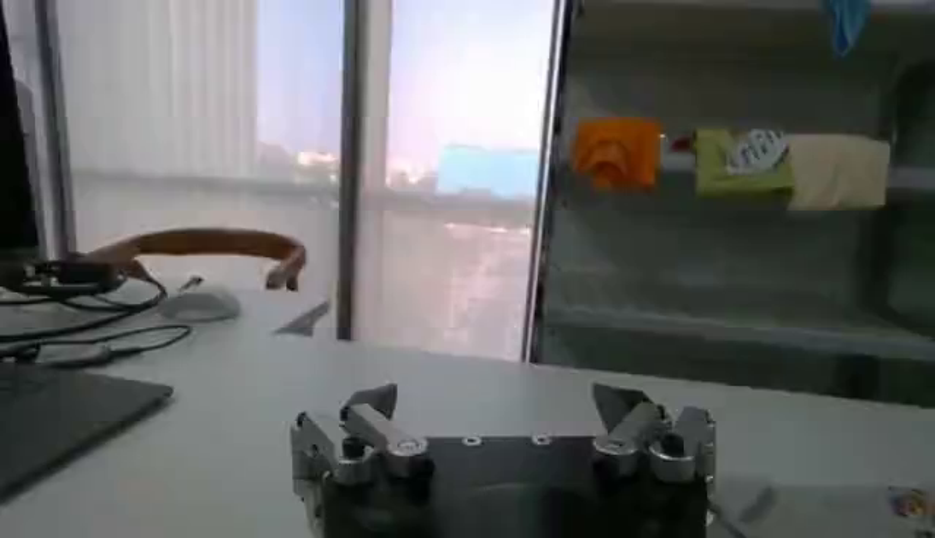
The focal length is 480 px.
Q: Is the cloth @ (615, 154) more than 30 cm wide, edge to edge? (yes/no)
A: No.
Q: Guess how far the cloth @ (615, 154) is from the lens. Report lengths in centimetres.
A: The range from the camera to the cloth @ (615, 154) is 102.7 cm.
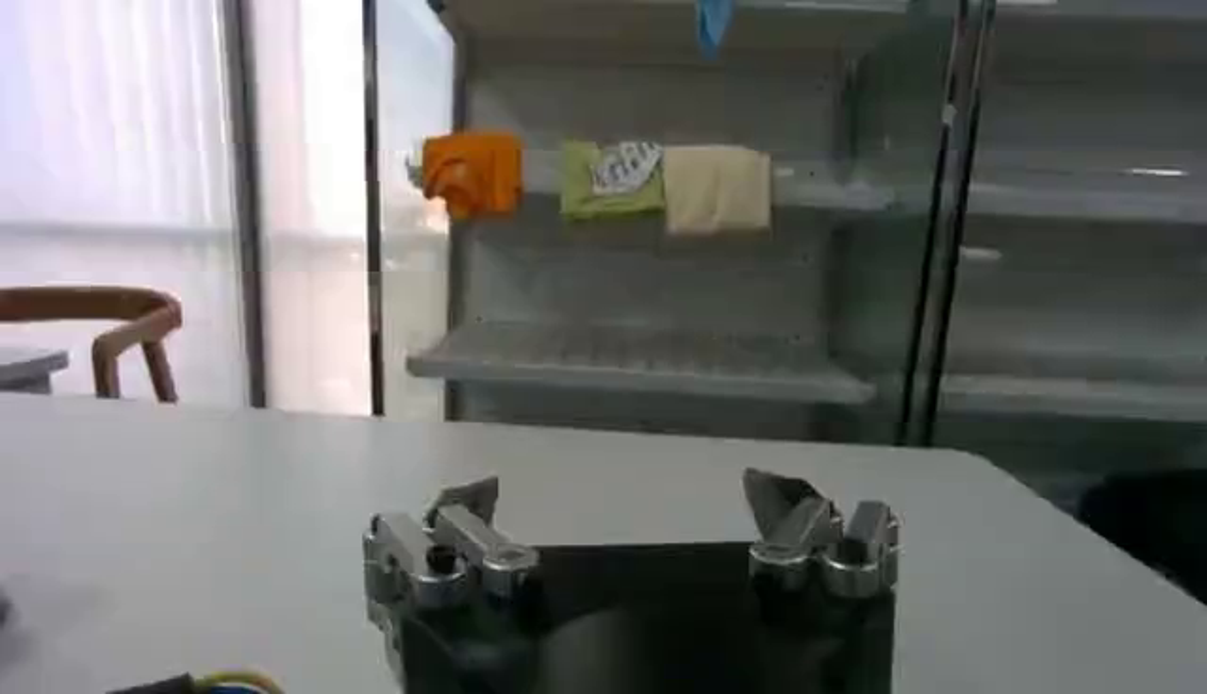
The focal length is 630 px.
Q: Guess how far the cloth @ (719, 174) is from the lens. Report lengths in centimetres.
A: The range from the camera to the cloth @ (719, 174) is 112.7 cm.
